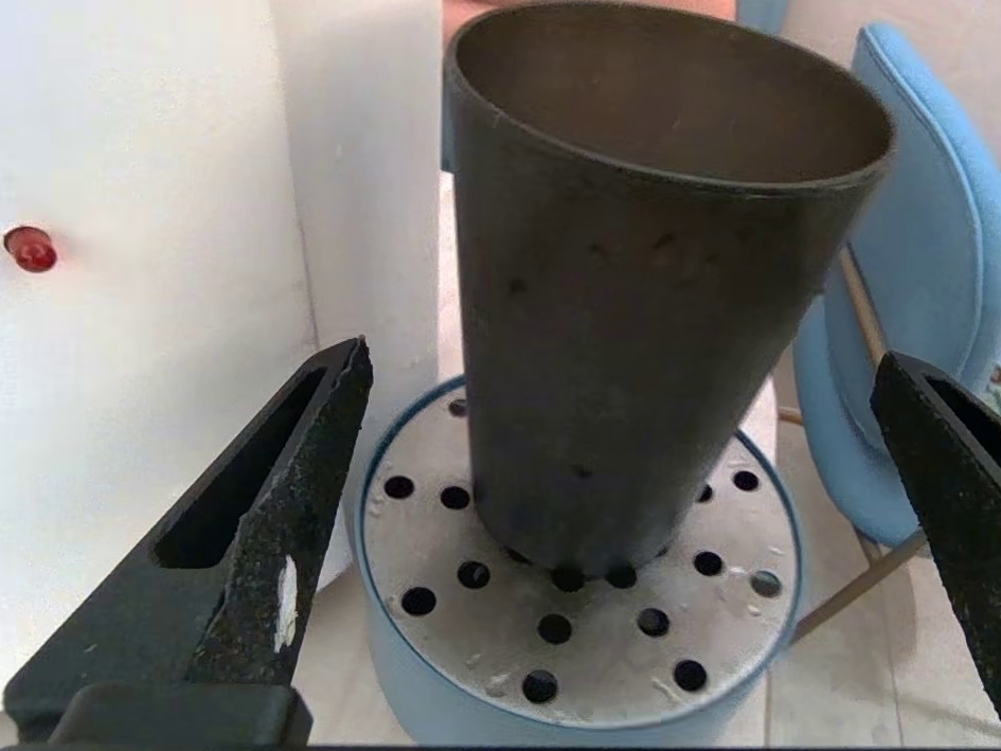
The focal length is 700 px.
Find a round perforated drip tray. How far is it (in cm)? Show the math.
Position in the image: (618, 649)
Edges: (360, 528), (794, 608)
Apparent span = √((794 - 360)² + (608 - 528)²) = 441 px
Real span ≈ 10.9 cm
Depth = focal length · real span / apparent span = 700 · 10.9 / 441 = 17.3 cm
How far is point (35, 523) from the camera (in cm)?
13.5
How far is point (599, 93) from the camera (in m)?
0.146
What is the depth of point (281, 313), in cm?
13.4
